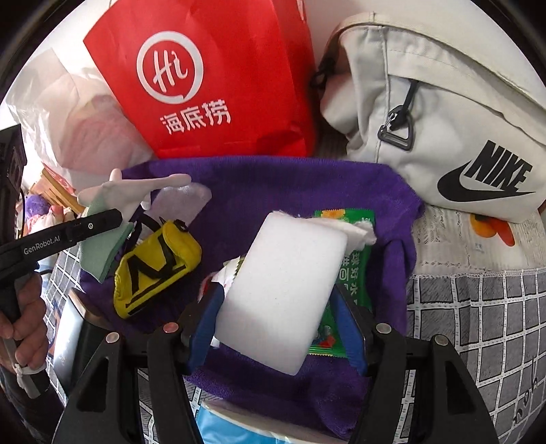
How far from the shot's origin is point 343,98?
0.162 m

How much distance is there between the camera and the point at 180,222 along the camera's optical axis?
0.653ft

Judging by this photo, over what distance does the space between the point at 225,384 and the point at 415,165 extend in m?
0.224

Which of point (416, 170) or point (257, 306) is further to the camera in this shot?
point (416, 170)

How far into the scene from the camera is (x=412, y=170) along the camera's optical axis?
15.4cm

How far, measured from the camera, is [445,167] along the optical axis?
0.434ft

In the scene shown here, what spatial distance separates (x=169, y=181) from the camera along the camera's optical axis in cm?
20.2

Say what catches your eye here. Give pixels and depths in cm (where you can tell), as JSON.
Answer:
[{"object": "checked grey bedspread", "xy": [478, 307]}, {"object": "white sponge block", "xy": [283, 290], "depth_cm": 10.0}, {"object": "pale grey Nike bag", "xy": [444, 120]}, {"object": "yellow pouch", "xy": [154, 266], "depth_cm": 17.7}]

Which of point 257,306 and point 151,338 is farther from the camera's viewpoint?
point 257,306

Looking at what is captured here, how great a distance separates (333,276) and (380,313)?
0.185 feet

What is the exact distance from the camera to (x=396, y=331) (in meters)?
0.069

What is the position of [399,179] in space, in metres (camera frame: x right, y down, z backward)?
(0.105, -0.046, -0.156)

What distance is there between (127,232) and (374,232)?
223 millimetres

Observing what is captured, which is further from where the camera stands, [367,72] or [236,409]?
[367,72]

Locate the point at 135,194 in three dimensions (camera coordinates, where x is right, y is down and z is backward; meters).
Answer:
(-0.138, -0.037, -0.168)

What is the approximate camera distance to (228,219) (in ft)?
0.699

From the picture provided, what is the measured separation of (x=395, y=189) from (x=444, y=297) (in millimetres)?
102

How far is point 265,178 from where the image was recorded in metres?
0.214
